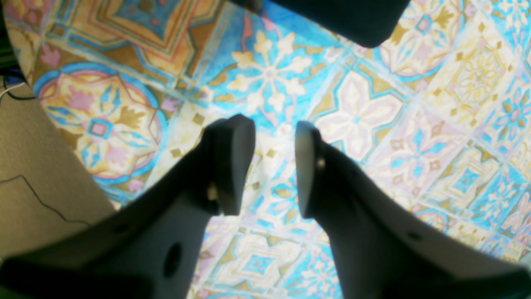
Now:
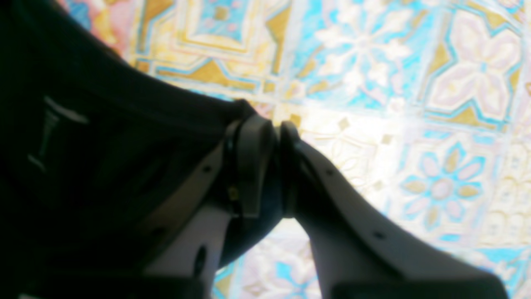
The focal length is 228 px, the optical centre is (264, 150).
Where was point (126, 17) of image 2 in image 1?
out of view
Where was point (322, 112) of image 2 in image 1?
[494, 27]
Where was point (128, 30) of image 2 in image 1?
out of view
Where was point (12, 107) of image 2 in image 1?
out of view
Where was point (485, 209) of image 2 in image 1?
[523, 136]
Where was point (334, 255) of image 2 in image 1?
on the gripper
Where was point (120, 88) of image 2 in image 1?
out of view
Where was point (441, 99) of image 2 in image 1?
out of view
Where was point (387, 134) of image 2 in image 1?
[513, 60]
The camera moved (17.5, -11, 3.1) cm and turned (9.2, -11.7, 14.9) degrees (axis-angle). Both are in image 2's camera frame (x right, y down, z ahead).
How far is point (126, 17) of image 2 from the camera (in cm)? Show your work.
Same point in image 1: out of view, so can't triangulate
Depth by eye ≈ 12.2 cm
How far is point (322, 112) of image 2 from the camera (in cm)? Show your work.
Same point in image 1: (494, 27)
Lens distortion: small
Corrected for the turn = (494, 27) rotated by (-9.2, 11.7, -14.9) degrees = (534, -19)
Parallax in x = 534 - 322 = 212 px
Pixels from centre = 534 - 264 = 270 px
Depth = (focal length × move right - pixels from centre × move ahead) / parallax = (228 × 17.5 - 270 × 3.1) / 212 = (3990 - 837) / 212 = 3153 / 212 = 14.9 cm
